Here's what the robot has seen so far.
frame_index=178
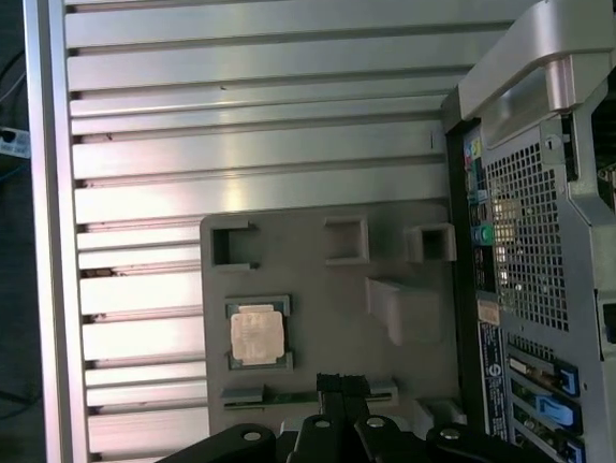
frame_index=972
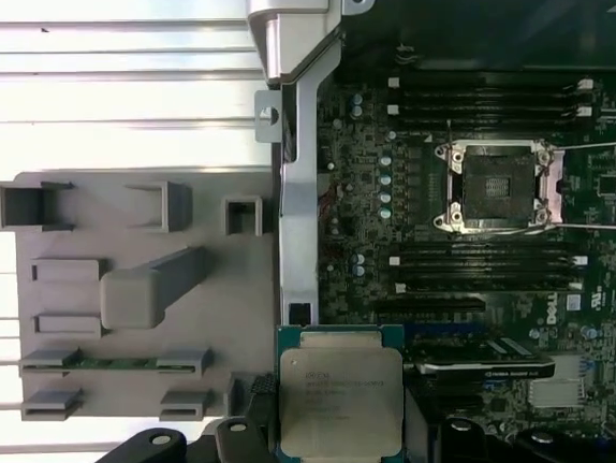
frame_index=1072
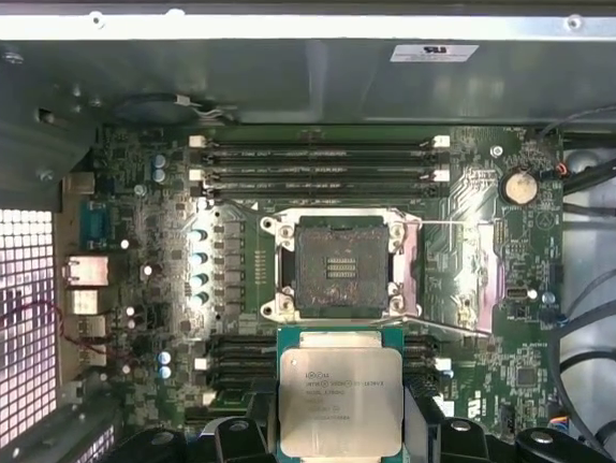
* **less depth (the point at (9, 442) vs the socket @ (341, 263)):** The point at (9, 442)
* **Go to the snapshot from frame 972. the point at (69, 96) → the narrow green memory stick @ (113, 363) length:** 22cm
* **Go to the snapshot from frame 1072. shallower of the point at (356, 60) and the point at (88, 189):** The point at (356, 60)
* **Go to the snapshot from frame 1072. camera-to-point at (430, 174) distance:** 26cm
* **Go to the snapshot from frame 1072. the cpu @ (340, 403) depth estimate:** 14cm
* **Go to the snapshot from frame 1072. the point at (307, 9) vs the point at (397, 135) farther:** The point at (397, 135)
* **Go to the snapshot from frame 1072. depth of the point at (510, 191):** 27cm
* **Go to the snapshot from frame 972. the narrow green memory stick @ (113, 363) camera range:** 35cm
